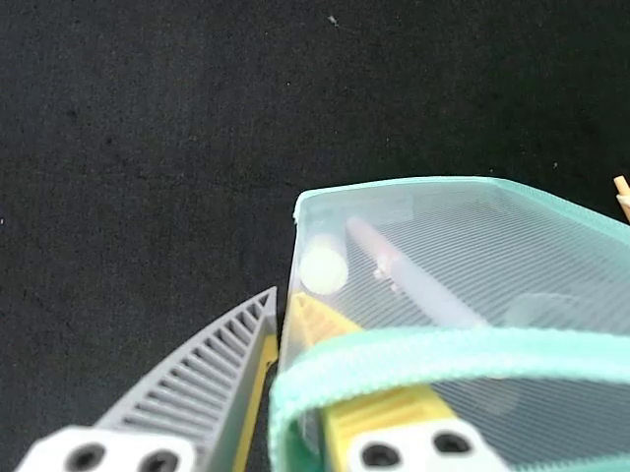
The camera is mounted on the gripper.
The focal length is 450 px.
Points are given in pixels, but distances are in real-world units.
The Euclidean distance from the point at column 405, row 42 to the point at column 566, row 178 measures 12 cm.
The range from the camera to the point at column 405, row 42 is 24 cm.
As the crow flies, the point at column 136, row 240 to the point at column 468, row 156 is 19 cm.
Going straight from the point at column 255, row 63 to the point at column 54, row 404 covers 23 cm.
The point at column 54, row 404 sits 26 cm from the camera.
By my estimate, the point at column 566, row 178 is 25 cm from the camera.
